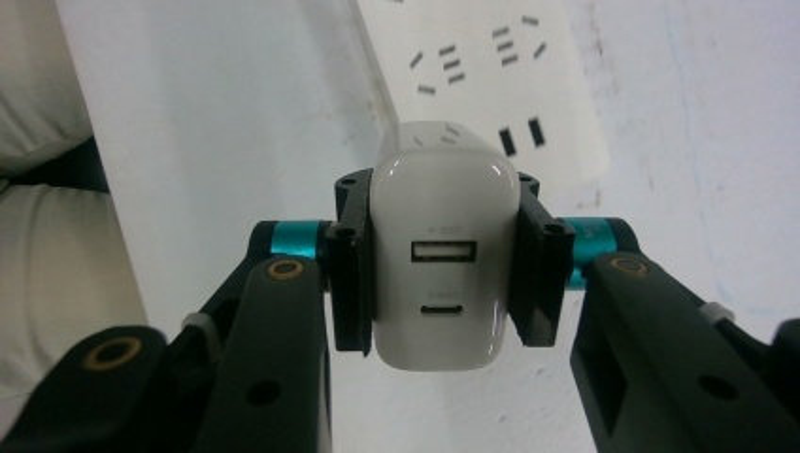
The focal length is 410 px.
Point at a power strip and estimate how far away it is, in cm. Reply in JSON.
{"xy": [476, 61], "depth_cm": 18.1}
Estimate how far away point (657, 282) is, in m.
0.07
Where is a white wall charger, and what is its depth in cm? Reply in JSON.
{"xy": [446, 180], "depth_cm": 8.9}
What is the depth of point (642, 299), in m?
0.07
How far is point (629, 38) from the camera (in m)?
0.21
